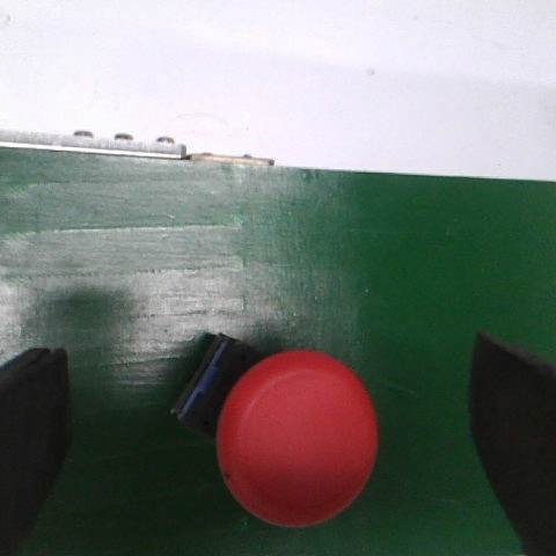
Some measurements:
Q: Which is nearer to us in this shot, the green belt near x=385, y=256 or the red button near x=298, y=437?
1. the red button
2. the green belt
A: 1. the red button
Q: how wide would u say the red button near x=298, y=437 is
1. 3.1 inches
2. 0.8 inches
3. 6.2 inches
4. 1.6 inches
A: 4. 1.6 inches
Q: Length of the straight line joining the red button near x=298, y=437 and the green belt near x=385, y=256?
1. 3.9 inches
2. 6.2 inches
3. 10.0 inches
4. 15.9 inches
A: 1. 3.9 inches
